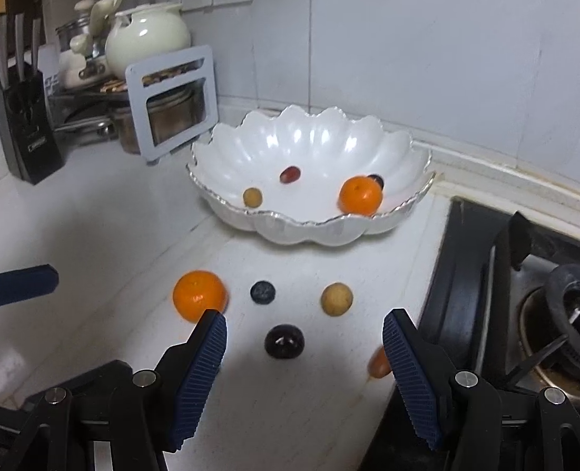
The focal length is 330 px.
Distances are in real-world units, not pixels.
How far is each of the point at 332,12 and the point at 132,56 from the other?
0.325 metres

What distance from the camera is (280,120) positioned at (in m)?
0.463

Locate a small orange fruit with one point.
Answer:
(377,363)

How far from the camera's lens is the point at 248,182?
41.6 cm

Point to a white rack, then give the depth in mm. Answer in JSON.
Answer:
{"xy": [171, 102], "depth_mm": 489}

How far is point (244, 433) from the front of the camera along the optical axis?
0.621ft

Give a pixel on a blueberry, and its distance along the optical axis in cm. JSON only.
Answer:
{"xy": [262, 292], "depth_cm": 27.3}

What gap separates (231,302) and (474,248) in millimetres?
261

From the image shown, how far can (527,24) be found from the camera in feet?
0.855

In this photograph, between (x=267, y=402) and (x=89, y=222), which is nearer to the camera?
(x=267, y=402)

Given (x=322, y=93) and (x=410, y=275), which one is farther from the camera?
(x=322, y=93)

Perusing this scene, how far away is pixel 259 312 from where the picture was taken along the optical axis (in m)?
0.271

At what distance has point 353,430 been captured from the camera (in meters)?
0.189

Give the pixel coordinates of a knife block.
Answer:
[26,128]

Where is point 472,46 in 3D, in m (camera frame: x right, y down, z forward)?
(0.237, -0.247, 0.323)

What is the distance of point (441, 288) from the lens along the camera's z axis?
279 mm

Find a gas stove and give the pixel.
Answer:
(579, 318)

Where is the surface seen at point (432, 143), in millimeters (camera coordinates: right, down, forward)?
(211, -136, 437)

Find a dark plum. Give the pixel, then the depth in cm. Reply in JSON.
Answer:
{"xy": [283, 340], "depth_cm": 22.6}

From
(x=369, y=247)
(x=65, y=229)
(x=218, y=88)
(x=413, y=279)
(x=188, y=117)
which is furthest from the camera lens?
(x=218, y=88)

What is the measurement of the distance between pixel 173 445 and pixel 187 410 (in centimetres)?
1.3

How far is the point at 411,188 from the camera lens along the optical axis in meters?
0.357

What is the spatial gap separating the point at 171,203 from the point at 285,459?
33.4 cm
